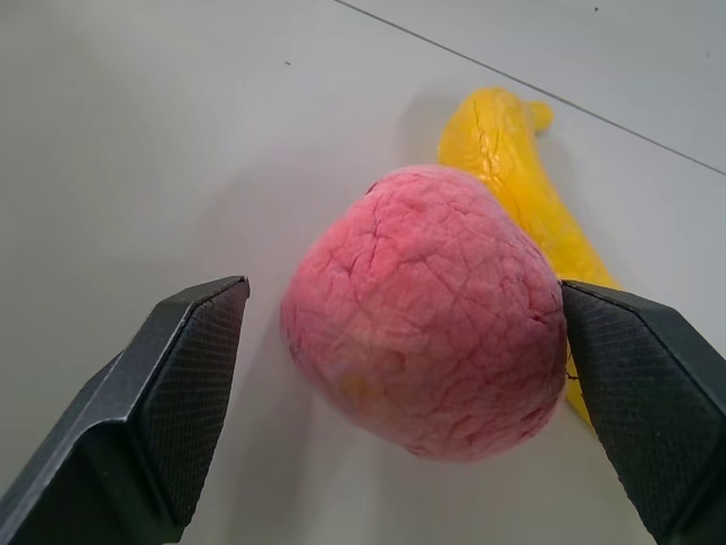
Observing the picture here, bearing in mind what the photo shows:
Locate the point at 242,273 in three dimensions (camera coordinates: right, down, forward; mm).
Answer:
(-33, 0, 128)

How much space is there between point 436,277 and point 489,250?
1.3cm

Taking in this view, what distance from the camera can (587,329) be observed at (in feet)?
0.285

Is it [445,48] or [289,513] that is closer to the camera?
[289,513]

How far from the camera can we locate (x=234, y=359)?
9.2cm

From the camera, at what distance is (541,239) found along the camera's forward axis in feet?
0.461

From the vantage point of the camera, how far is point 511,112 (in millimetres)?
171

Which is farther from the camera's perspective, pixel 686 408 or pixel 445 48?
pixel 445 48

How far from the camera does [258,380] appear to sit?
112 millimetres

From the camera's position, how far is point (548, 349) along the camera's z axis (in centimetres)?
8.4

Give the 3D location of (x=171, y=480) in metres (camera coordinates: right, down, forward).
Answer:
(-0.027, 0.030, 0.064)

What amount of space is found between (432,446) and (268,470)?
0.044 m

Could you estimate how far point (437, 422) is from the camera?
78 mm

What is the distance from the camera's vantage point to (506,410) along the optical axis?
0.080 m

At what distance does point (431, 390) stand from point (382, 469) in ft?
0.151

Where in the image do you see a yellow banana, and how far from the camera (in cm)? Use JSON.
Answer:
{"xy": [517, 158], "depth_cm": 15.7}

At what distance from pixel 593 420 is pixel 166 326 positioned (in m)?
0.079

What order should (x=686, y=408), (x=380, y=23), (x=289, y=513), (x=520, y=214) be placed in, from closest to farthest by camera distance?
(x=686, y=408), (x=289, y=513), (x=520, y=214), (x=380, y=23)
